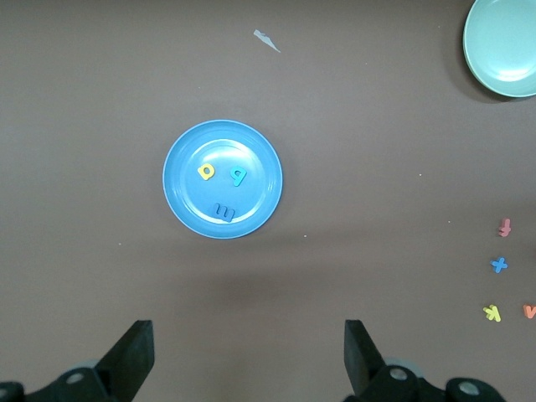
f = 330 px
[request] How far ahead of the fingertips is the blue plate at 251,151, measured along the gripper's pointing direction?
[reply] The blue plate at 251,151: 15.7 in.
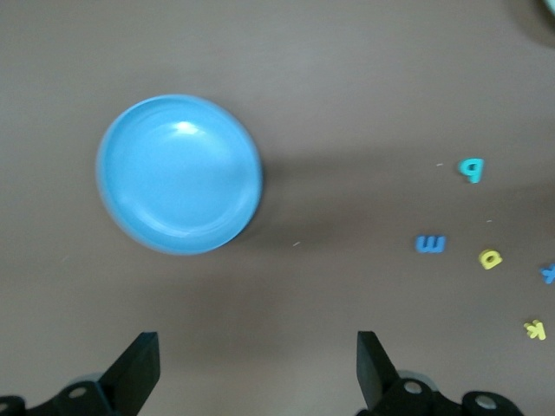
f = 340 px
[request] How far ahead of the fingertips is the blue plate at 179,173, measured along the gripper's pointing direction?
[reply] The blue plate at 179,173: 10.7 in.
